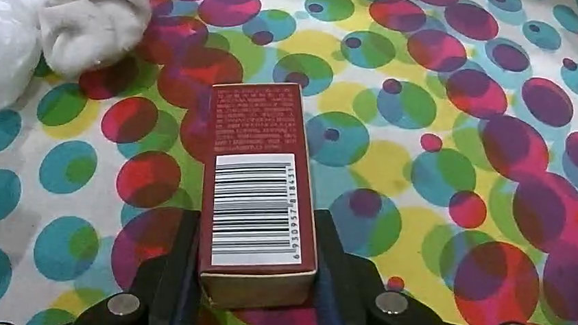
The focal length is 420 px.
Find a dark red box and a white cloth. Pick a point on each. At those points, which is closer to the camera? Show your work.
Dark red box: at (258, 252), depth ≈ 9.7 cm
White cloth: at (94, 14), depth ≈ 15.8 cm
Comparison: 9.7 < 15.8
Answer: dark red box
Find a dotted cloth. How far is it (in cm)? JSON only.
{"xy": [494, 153], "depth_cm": 14.2}
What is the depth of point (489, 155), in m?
0.142
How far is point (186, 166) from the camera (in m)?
0.148
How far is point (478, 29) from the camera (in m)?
0.188
